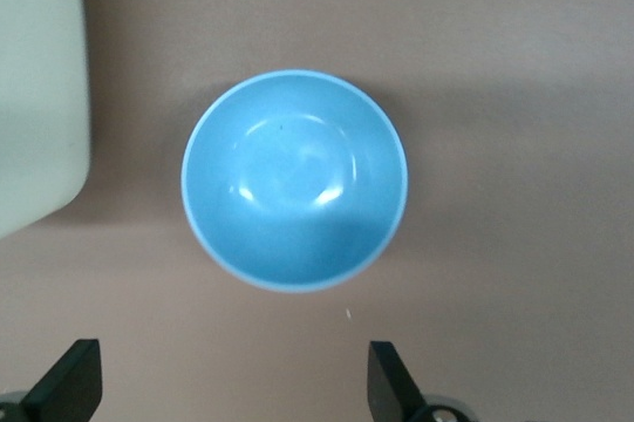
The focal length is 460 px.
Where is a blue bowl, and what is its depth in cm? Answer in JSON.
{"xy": [294, 174], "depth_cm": 31.9}
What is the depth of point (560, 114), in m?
0.306
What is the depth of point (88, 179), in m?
0.340
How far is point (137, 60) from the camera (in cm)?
31.7
